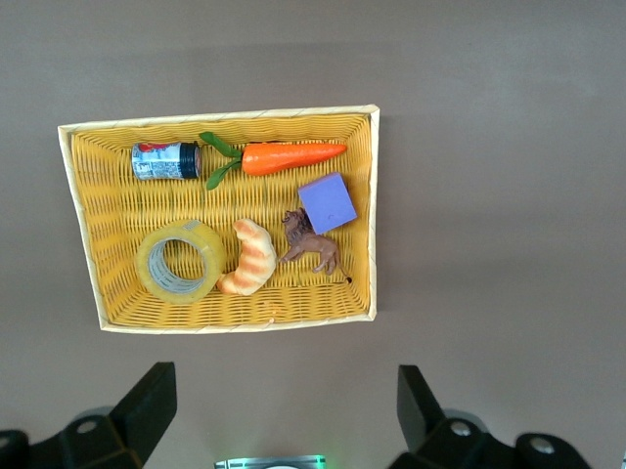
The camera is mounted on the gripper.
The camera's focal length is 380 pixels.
- If I poke the tape on its left side, will it slide toward the centre of the photo?
- yes
- Would the test x > width / 2 evaluate to true for the tape?
- no
